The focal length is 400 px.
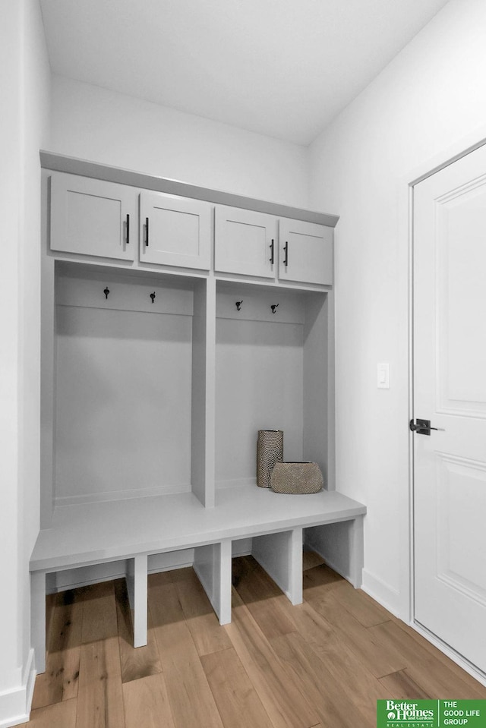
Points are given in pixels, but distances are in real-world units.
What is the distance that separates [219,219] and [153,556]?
6.31 feet

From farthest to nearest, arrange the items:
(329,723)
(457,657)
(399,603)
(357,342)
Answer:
(357,342) → (399,603) → (457,657) → (329,723)

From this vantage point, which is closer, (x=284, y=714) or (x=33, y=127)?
(x=284, y=714)

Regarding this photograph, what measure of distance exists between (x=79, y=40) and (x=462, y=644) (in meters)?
3.17

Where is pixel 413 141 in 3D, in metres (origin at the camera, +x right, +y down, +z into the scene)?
(0.79, -1.04, 1.88)

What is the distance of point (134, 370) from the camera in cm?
232

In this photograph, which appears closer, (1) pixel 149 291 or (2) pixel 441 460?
(2) pixel 441 460

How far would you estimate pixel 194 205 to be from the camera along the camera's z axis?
2.11 m

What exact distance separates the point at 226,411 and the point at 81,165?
153cm

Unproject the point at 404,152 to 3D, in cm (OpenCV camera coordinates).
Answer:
(77, -101, 193)

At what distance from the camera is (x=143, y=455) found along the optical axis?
91.8 inches

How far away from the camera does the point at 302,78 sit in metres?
2.17

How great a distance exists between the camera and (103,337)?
225cm

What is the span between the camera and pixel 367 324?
2.17 m

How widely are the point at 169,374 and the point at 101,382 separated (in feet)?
1.27

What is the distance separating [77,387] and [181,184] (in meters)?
1.20

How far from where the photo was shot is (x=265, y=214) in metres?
2.29

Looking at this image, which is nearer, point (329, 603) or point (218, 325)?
point (329, 603)

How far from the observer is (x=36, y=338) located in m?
1.73

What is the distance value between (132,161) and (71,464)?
68.2 inches

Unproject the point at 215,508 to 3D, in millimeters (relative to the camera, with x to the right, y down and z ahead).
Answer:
(-145, 758, 2109)

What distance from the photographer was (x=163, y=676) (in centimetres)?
153

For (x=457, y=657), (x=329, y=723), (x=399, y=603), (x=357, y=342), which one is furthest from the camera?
(x=357, y=342)
